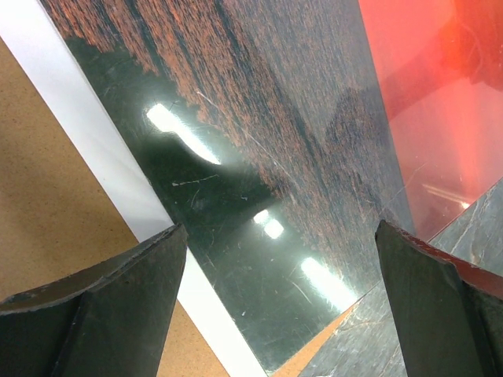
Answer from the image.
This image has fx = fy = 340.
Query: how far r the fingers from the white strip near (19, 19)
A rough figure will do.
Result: 5 in.
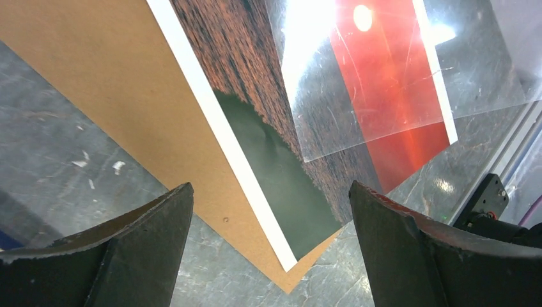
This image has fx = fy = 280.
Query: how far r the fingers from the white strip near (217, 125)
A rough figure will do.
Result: 4 in.
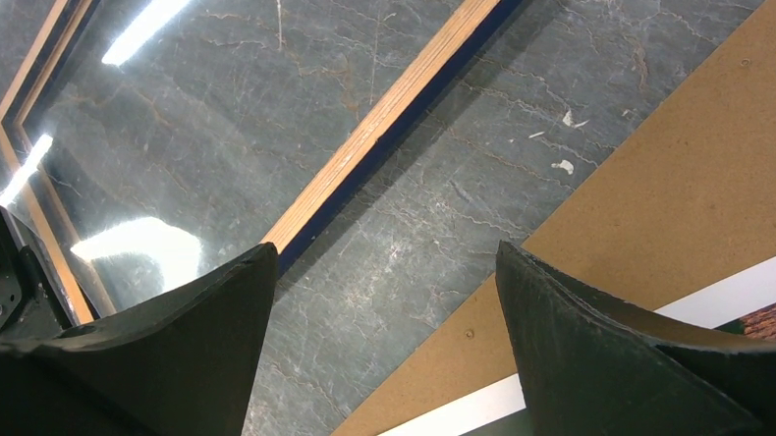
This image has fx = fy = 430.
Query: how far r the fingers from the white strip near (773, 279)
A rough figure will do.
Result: 6 in.
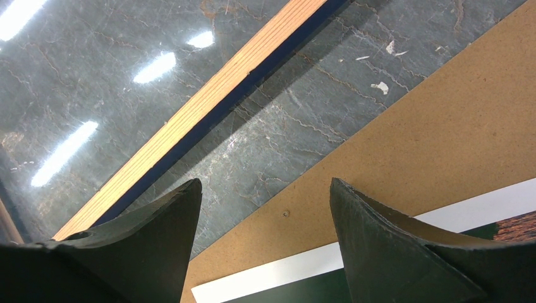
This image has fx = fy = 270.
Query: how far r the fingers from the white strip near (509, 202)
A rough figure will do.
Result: 5 in.
